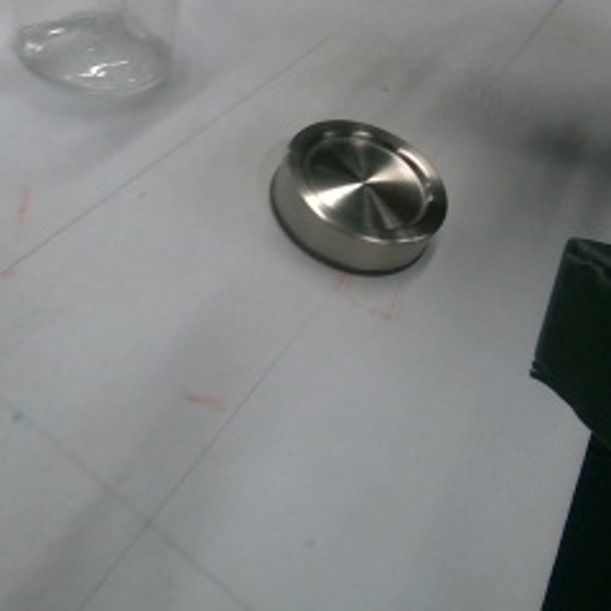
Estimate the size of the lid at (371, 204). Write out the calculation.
True span: about 6.8 cm
Edge pixels: (283, 160), (433, 235)
Apparent span = sqrt((433 - 283)^2 + (235 - 160)^2) = 168 px
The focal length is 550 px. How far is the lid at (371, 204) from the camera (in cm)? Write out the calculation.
Depth = focal length * true span / apparent span = 550 * 6.8 / 168 = 22.3 cm
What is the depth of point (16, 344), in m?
0.178
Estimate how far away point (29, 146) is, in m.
0.227
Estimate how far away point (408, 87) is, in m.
0.313
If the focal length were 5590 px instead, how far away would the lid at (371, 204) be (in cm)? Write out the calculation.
Depth = focal length * true span / apparent span = 5590 * 6.8 / 168 = 226.3 cm
